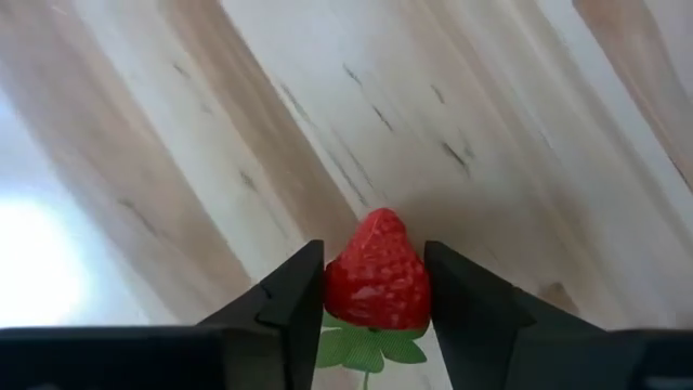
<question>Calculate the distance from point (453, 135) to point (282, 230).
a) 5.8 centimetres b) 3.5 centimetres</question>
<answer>a</answer>
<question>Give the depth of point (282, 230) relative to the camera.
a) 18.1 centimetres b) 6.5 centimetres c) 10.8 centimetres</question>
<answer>c</answer>
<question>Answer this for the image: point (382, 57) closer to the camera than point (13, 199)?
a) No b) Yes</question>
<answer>b</answer>
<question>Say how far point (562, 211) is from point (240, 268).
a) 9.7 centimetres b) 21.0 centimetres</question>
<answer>a</answer>
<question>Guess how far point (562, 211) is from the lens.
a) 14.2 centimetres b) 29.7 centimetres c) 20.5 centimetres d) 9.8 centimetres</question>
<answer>d</answer>
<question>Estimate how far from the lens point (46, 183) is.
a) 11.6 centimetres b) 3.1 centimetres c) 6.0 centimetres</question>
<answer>a</answer>
